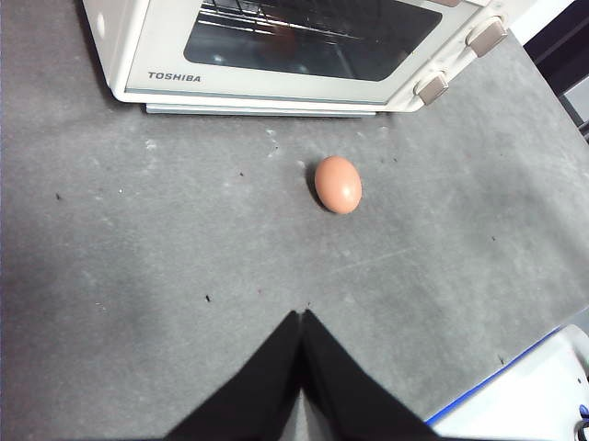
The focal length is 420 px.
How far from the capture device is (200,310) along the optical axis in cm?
30.2

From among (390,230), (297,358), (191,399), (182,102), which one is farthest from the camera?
(390,230)

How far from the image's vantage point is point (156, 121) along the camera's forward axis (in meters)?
0.356

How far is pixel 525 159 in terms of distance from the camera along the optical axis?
0.697m

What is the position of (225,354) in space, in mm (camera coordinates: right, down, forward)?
(-54, 95, 297)

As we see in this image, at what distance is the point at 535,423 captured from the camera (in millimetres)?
423

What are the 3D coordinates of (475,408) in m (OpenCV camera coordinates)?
(0.162, 0.176, 0.393)

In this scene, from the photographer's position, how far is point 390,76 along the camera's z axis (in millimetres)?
439

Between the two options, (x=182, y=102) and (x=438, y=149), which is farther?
(x=438, y=149)

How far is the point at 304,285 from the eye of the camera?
0.358 m

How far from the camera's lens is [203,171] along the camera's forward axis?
35.8 cm

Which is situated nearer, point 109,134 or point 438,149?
point 109,134

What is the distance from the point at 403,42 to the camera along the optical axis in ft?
1.286

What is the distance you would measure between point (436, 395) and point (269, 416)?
1.143 feet

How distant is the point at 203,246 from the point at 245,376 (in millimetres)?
249

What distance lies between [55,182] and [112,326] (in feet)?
0.357

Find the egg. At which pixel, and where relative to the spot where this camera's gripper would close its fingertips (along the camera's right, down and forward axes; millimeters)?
(338,184), offset (34, -65, 272)

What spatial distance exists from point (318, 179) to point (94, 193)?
19.4 centimetres
